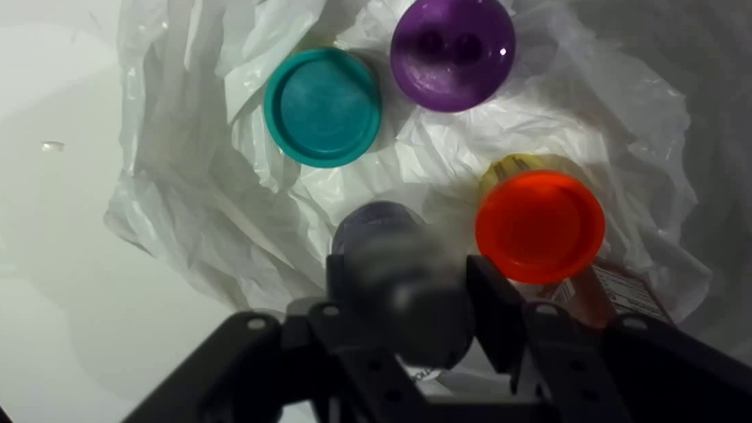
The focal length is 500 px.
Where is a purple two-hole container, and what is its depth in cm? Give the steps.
Pixel: (454, 37)
Opposite edges: (390, 48), (515, 48)
Apparent span = 515 − 390 = 125 px
Physical span ≈ 4.4 cm
Depth = focal length × physical span / apparent span = 500 × 4.4 / 125 = 17.6 cm
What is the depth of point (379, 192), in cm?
26.8
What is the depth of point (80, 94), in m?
0.295
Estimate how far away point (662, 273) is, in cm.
25.1
